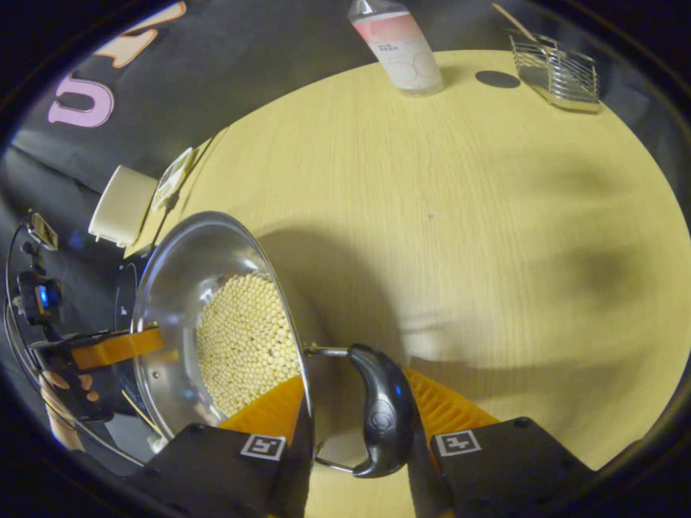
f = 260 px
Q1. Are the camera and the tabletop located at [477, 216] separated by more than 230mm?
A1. No

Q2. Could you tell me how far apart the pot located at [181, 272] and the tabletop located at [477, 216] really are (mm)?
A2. 294mm

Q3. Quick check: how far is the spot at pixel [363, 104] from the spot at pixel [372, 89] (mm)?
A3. 41mm

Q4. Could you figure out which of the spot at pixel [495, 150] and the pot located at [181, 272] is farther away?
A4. The pot located at [181, 272]

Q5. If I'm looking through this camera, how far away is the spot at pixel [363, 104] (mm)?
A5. 256mm

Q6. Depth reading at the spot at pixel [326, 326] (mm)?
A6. 190mm

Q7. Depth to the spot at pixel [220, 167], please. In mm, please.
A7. 379mm

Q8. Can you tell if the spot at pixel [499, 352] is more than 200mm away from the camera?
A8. No

